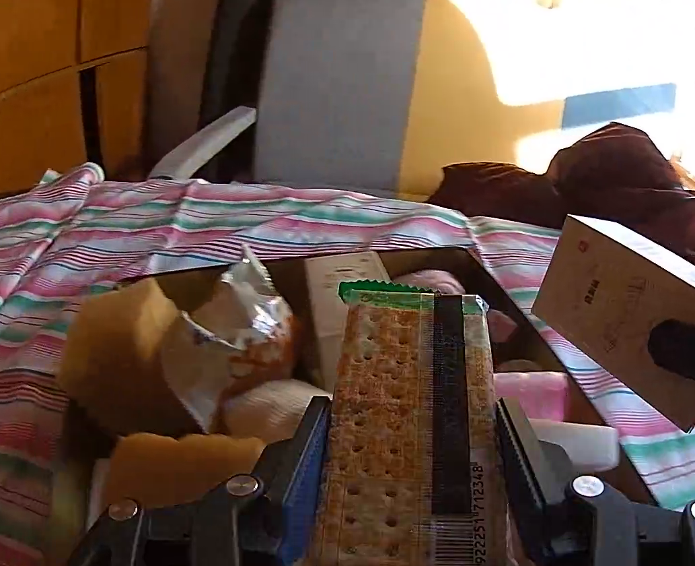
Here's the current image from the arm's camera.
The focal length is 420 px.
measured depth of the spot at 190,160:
0.636 m
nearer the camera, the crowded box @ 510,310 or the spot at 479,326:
The spot at 479,326
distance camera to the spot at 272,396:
0.176 m
